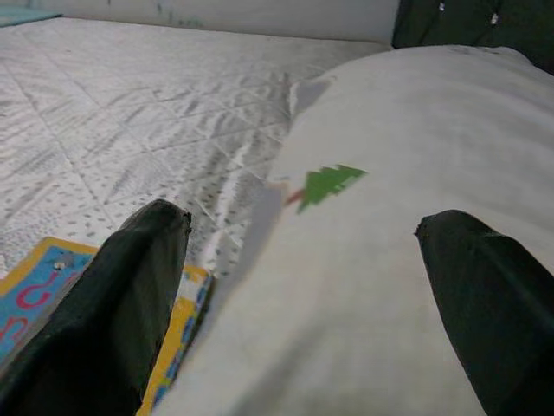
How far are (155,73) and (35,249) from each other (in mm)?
600

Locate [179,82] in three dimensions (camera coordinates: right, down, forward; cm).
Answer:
(-21.6, -27.1, 78.0)

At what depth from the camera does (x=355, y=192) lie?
21.0cm

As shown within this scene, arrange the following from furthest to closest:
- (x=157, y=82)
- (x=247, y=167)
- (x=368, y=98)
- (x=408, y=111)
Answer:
(x=157, y=82) > (x=247, y=167) > (x=368, y=98) > (x=408, y=111)

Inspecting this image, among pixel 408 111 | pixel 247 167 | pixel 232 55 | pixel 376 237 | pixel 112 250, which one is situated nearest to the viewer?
pixel 112 250

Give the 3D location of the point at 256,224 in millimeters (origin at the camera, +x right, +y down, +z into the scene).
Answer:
(-16, 16, 280)

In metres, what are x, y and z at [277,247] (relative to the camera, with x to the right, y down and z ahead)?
(0.000, 0.026, 0.216)

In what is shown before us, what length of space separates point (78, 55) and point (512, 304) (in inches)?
43.28

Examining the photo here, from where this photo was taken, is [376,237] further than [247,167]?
No

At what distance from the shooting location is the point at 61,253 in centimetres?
34.2

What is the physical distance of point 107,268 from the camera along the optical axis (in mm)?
63

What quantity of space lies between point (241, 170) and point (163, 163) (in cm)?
11.2

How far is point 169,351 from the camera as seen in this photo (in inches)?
10.60

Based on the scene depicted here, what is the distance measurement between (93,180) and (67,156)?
0.083 m

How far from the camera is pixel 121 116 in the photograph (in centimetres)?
61.8

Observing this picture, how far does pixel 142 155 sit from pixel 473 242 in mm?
504

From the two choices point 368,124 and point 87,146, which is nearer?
point 368,124

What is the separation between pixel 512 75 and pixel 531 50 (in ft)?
0.815

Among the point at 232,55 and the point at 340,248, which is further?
the point at 232,55

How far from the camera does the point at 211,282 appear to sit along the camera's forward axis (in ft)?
1.095

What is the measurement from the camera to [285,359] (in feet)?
0.516

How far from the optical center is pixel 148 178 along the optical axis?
46.6 centimetres

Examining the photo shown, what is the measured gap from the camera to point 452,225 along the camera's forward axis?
88 millimetres
